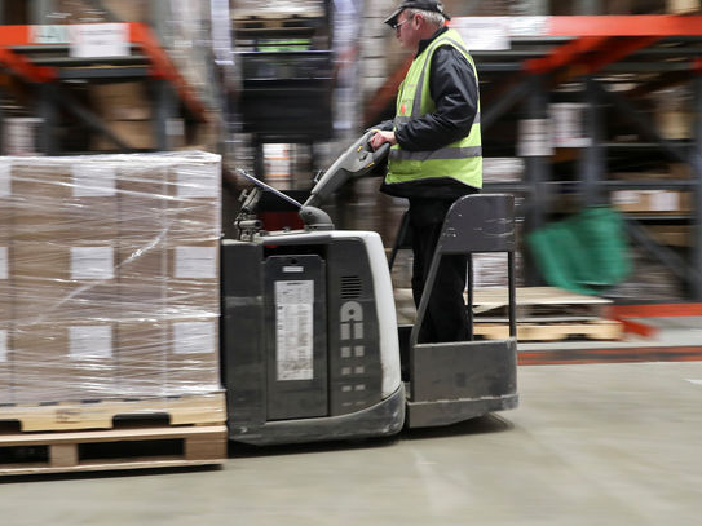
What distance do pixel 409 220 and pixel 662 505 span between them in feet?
5.39

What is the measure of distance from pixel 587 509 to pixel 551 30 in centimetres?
382

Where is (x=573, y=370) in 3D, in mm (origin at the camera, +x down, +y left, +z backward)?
(718, -1480, -4627)

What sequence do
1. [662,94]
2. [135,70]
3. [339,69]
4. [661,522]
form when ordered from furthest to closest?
[339,69] > [662,94] > [135,70] > [661,522]

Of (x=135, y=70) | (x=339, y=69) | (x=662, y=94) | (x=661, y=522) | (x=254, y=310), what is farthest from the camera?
(x=339, y=69)

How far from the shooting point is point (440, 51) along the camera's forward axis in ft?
10.0

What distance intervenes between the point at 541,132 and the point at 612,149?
2.75m

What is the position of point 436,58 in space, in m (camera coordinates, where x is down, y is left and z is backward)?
(-0.94, -0.39, -3.06)

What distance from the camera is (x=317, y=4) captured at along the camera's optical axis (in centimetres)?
1026

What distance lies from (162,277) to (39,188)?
0.59 meters

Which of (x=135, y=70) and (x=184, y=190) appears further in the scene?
(x=135, y=70)

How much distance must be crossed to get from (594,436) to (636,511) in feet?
2.75

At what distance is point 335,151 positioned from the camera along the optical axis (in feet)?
30.1

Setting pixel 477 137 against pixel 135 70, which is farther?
pixel 135 70

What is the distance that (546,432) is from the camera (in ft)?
10.6

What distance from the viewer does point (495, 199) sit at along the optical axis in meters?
3.05

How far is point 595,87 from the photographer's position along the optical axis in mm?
6048

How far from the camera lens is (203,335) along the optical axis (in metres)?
2.61

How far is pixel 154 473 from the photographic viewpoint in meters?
2.59

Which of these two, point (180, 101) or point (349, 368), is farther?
point (180, 101)

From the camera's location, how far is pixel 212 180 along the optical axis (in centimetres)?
261

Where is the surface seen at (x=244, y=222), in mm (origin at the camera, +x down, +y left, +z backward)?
(-170, 451, -2775)

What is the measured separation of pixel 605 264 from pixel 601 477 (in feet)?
11.0
